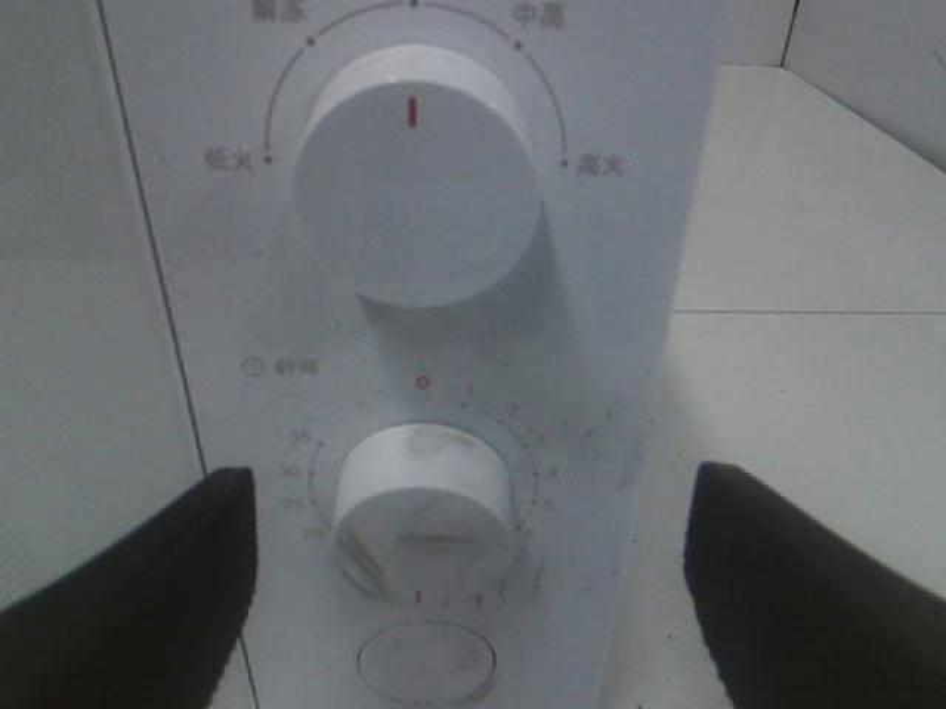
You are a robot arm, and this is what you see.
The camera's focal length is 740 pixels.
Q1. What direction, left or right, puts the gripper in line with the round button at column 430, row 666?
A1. left

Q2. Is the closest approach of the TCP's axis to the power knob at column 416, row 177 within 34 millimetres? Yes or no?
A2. no

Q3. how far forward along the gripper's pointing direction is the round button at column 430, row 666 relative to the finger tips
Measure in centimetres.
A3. ~4.9 centimetres

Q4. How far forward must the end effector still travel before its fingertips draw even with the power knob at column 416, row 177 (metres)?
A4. ~0.006 metres

